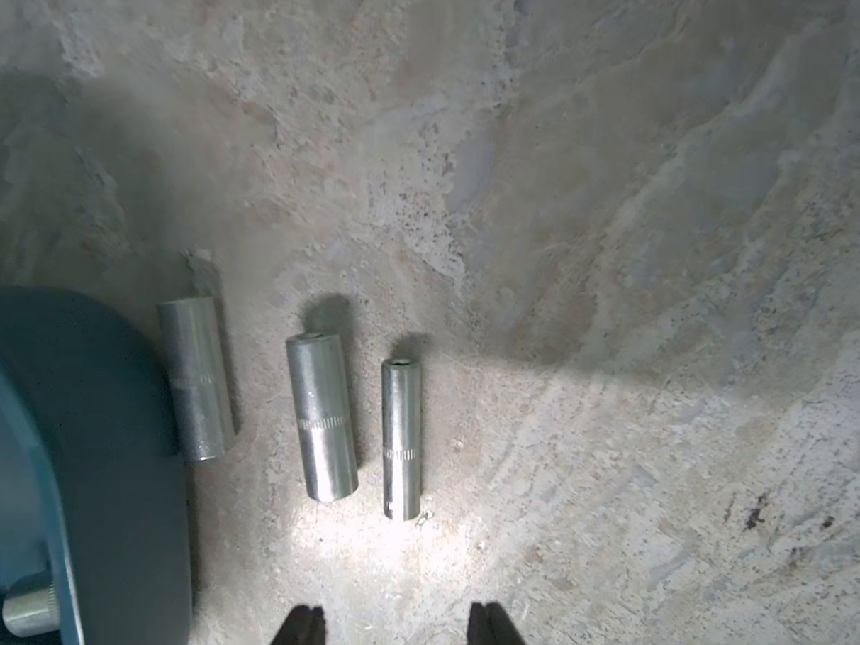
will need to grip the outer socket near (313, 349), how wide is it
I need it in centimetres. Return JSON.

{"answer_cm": 1.6}

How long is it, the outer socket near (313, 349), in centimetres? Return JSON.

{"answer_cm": 4.8}

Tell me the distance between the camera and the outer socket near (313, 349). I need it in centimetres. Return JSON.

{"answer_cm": 13.6}

